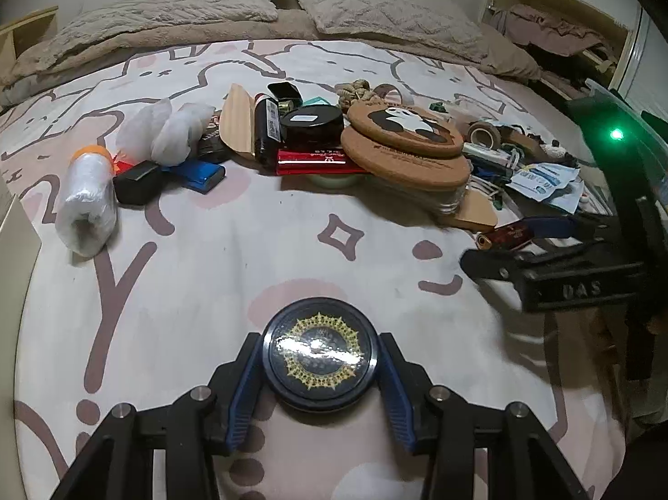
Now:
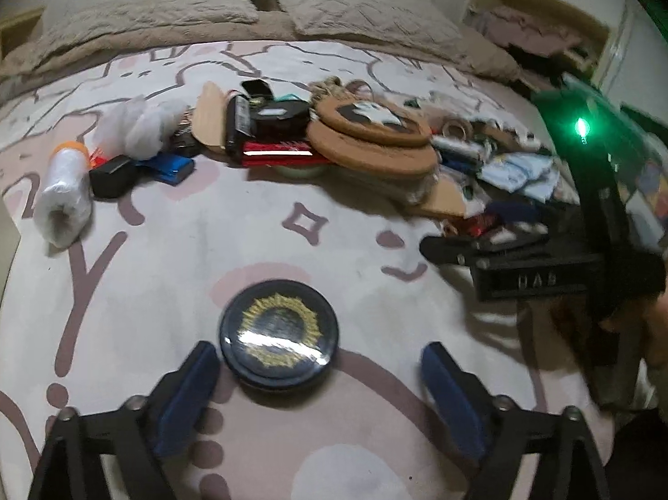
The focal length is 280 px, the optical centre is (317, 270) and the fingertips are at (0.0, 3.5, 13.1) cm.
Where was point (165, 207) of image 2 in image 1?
[195, 216]
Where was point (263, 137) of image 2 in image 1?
[295, 145]
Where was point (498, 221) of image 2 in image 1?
[528, 233]
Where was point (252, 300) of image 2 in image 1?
[295, 320]
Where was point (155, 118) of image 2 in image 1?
[182, 123]
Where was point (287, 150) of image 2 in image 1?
[321, 159]
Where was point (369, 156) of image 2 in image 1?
[404, 167]
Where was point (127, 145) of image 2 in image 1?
[154, 151]
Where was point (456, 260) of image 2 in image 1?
[499, 274]
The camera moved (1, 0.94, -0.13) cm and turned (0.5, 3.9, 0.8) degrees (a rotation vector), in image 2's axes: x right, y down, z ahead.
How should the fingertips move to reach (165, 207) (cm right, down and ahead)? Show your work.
In image 1: (195, 216)
Lens distortion: too large to triangulate
Depth by eye ≈ 15.8 cm
Right of the camera ≈ -9.8 cm
Down from the camera ≈ -4.1 cm
From the fingertips = (right, down, depth) − fingertips = (-9.8, -4.1, 15.8) − (0.0, 3.5, 13.1) = (-9.8, -7.6, 2.7) cm
Between the fingers? no
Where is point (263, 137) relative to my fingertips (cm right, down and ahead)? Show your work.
In image 1: (295, 145)
Lens distortion: too large to triangulate
Depth by eye ≈ 18.5 cm
Right of the camera ≈ -4.0 cm
Down from the camera ≈ -9.7 cm
From the fingertips = (right, down, depth) − fingertips = (-4.0, -9.7, 18.5) − (0.0, 3.5, 13.1) = (-4.0, -13.2, 5.4) cm
Between the fingers? no
